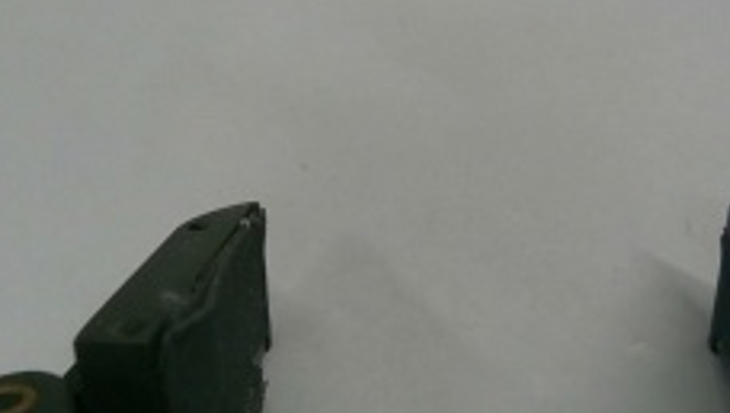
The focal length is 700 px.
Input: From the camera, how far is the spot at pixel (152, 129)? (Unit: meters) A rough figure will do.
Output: 0.13
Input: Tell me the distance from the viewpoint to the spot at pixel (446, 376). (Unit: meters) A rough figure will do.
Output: 0.11
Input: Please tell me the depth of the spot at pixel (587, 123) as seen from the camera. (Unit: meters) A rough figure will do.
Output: 0.13
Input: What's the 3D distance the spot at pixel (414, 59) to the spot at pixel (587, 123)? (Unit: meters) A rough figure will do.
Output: 0.04
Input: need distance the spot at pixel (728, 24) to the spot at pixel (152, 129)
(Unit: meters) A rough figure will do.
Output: 0.11
